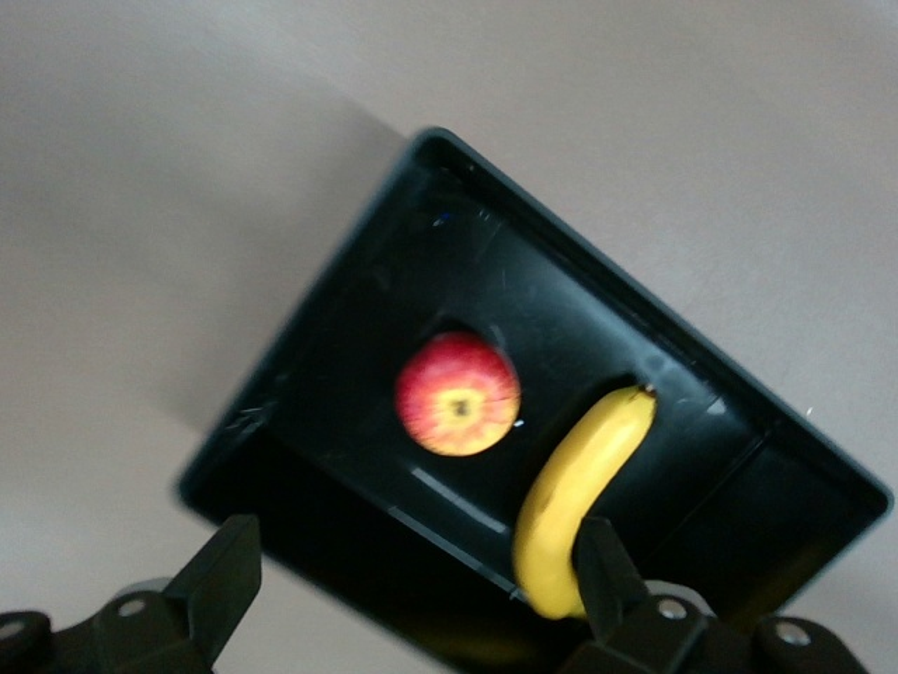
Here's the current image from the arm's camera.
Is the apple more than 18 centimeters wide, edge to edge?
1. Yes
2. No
2
